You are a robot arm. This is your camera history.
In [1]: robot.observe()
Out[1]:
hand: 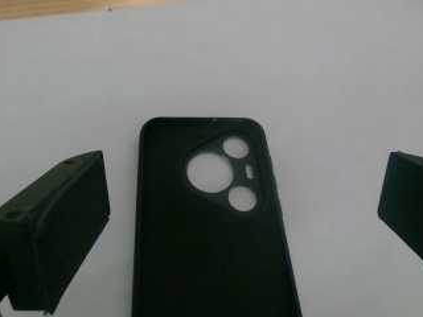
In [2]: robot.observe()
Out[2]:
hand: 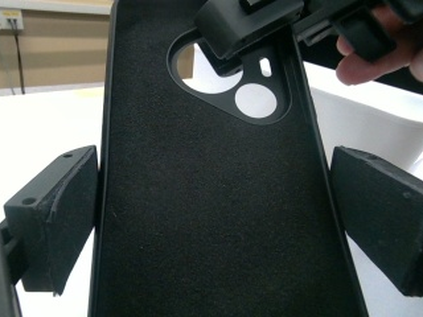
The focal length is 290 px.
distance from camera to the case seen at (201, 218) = 8 cm
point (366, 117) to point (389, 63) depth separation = 8 cm
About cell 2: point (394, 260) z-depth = 7 cm
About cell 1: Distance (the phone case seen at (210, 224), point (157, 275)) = 4 cm
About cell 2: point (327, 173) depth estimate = 9 cm
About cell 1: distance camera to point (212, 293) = 14 cm
